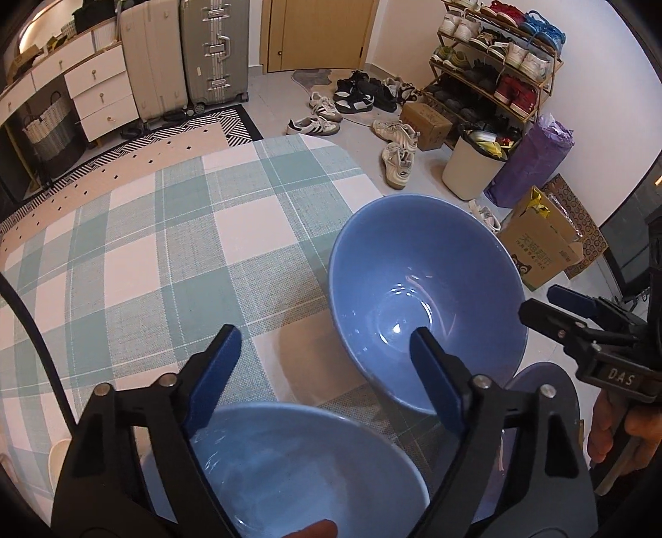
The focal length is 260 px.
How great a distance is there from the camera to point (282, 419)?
0.466 feet

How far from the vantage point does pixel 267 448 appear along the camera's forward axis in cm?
16.5

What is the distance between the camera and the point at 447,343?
251 mm

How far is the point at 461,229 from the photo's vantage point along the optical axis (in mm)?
244

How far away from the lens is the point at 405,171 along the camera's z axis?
3.577 ft

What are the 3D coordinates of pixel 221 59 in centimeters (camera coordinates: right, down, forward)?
(-64.3, -125.5, 112.5)

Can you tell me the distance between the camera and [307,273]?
0.30 meters

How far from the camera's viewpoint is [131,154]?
1.13m

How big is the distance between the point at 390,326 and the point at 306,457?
0.512 feet

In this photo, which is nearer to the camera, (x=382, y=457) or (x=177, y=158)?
(x=382, y=457)

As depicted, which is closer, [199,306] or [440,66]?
[199,306]

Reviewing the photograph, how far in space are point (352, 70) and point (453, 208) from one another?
2.85 metres

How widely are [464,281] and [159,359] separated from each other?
351 mm

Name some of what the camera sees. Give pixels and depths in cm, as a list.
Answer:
- checked tablecloth (124, 257): 26.5 cm

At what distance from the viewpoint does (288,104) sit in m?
1.53

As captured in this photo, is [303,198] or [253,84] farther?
[253,84]

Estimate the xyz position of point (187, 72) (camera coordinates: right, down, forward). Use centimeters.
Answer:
(-84.3, -115.1, 106.8)

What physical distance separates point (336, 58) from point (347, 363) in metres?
2.87
